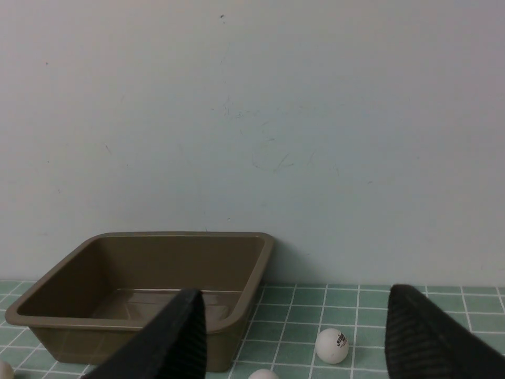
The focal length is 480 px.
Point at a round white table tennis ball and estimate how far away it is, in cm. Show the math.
Pixel: (330, 341)
Endpoints: (315, 346), (349, 346)
Size in the image = 349 - 315 = 34 px
Real size ≈ 3.9 cm
Distance = focal length × real size / size in the image = 480 × 3.9 / 34 = 55.1 cm
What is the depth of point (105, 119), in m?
0.69
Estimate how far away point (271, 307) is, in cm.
68.8
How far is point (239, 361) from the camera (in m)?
0.59
